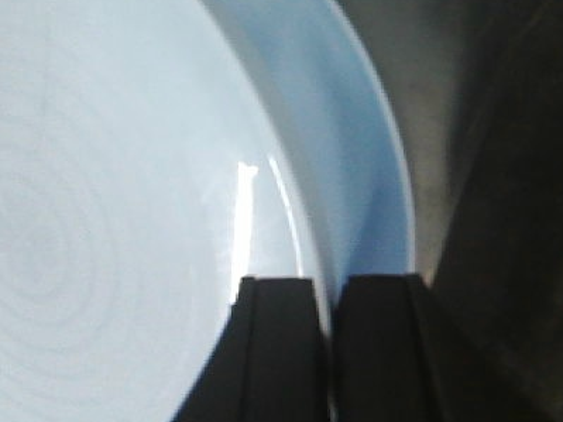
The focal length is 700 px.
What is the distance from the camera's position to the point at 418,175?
0.531ft

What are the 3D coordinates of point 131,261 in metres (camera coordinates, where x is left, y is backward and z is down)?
(0.031, -0.150, 0.010)

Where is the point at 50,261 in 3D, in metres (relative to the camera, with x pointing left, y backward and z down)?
(0.050, -0.159, 0.011)

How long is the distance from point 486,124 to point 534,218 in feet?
0.08

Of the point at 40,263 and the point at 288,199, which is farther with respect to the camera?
the point at 40,263

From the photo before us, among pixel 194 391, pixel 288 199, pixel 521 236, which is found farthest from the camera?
pixel 521 236

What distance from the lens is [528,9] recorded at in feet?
0.46

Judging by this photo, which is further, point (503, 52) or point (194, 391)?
point (503, 52)

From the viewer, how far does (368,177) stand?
16.7 centimetres

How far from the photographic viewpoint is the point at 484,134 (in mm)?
153

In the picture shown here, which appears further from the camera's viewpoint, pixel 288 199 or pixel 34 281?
pixel 34 281

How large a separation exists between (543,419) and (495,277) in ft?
0.29

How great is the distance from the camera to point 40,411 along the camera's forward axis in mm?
169

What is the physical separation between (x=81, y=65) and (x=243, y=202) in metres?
0.04

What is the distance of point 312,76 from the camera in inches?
6.49

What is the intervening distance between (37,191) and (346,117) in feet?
0.23

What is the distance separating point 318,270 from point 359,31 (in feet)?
0.23

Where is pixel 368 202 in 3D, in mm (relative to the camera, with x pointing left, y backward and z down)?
(-21, -169, -2)

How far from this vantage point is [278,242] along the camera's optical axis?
13.4 centimetres

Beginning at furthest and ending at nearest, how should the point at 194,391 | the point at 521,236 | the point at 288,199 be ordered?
the point at 521,236 > the point at 288,199 > the point at 194,391

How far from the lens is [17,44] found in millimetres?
144

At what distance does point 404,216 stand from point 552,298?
38 millimetres

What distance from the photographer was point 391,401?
0.288 ft
